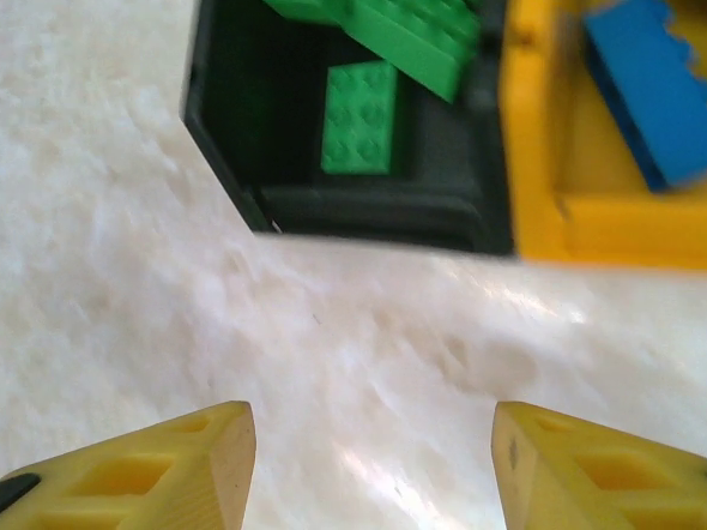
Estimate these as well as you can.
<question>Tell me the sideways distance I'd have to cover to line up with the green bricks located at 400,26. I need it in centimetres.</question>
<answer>right by 1.2 centimetres</answer>
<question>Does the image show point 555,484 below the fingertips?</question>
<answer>yes</answer>
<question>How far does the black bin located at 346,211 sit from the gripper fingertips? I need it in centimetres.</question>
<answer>around 10.6 centimetres</answer>
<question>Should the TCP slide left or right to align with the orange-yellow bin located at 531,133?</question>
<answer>right</answer>
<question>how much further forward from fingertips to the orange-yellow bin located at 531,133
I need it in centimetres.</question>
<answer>around 6.0 centimetres</answer>
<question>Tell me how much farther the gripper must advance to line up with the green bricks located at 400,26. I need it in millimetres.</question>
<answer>around 142 millimetres</answer>
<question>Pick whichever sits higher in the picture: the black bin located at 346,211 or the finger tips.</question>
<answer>the black bin located at 346,211</answer>
